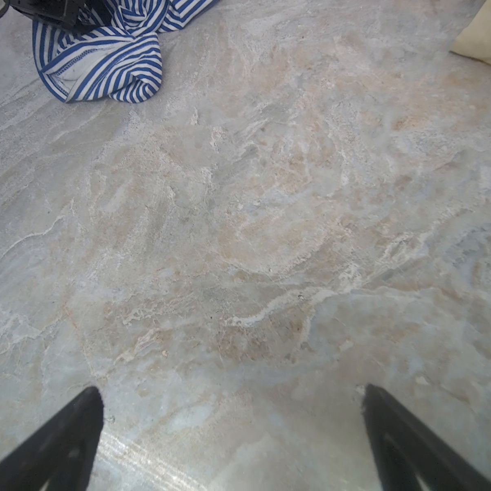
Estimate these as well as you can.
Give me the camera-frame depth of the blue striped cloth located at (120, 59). About 332 mm
